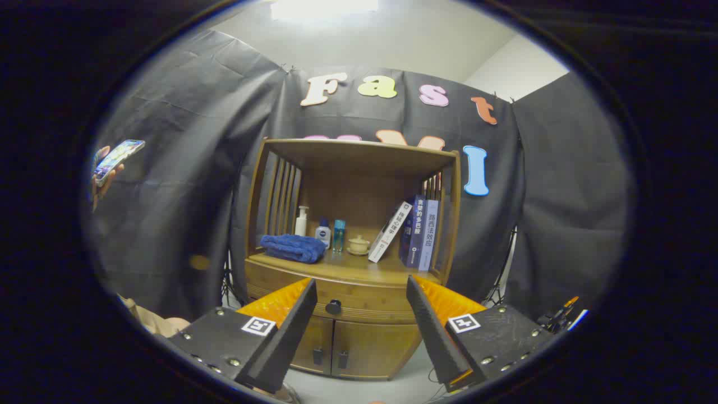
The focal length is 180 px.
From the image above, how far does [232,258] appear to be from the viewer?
2.557 feet

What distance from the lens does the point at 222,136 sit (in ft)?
1.993

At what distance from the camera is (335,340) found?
0.398 meters

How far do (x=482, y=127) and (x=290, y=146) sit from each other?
1.045m

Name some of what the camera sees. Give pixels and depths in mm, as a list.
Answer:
- closed drawer [359,306]: 404 mm

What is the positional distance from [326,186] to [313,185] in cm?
6.1

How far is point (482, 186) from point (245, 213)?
120.9 cm

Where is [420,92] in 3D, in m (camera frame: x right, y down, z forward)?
(0.343, -0.815, 0.856)

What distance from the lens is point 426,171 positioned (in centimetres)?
62.4

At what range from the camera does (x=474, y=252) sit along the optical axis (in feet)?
2.648

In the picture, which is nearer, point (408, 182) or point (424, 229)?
point (424, 229)

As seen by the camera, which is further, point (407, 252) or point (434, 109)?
point (434, 109)

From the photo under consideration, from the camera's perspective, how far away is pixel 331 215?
795mm

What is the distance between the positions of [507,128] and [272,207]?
1427 mm

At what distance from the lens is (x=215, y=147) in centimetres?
58.4

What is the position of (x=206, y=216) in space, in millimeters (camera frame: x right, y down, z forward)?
(-757, 37, 637)

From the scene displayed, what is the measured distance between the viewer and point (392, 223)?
60.7cm

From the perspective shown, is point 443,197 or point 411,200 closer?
point 443,197
